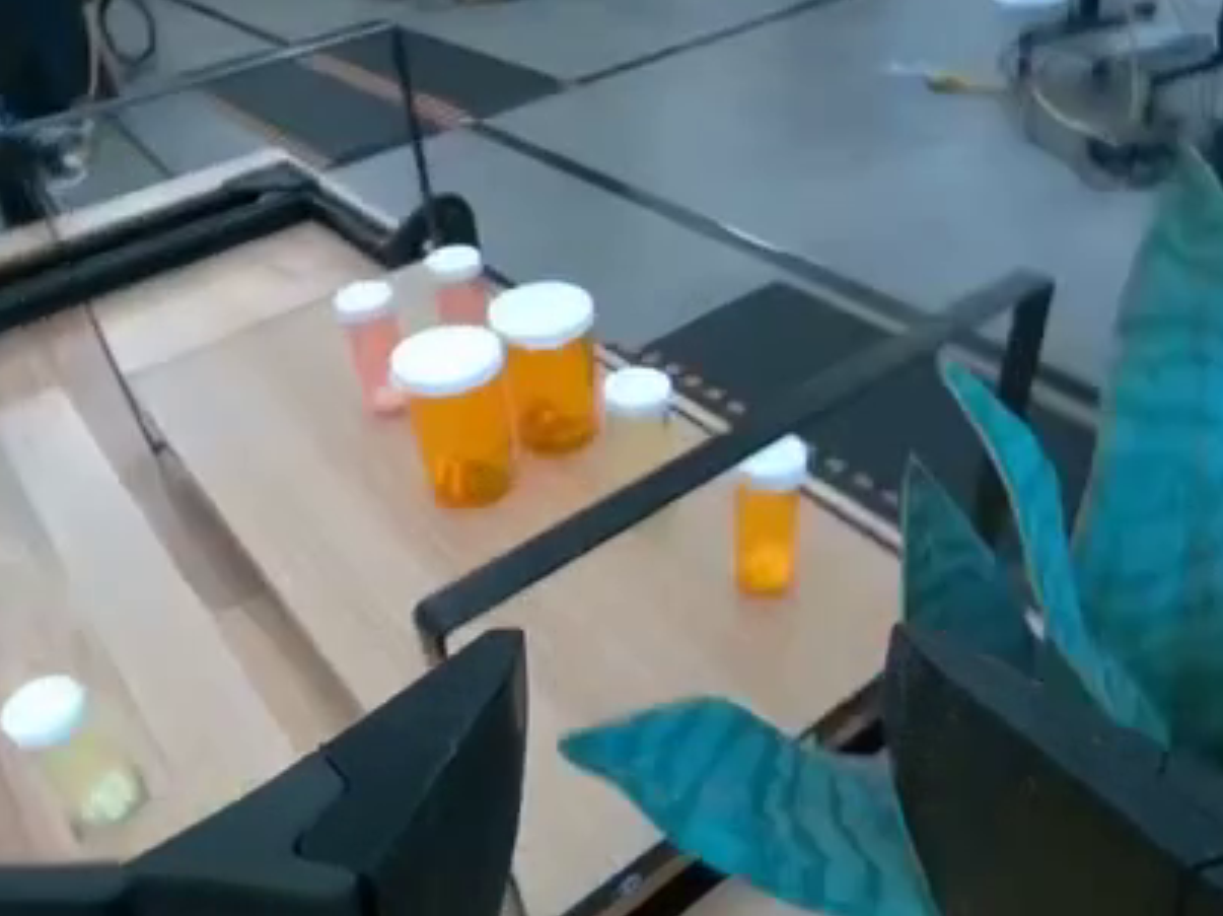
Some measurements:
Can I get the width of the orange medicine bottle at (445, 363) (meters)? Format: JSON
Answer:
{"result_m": 0.038}
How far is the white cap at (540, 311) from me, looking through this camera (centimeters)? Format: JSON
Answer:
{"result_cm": 41.9}
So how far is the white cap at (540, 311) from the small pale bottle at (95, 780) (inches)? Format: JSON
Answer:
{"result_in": 9.9}
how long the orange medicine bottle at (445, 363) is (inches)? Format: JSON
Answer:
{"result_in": 3.0}
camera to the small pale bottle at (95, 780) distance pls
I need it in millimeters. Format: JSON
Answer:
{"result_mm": 369}
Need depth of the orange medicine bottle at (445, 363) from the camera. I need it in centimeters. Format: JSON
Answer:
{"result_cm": 39.0}
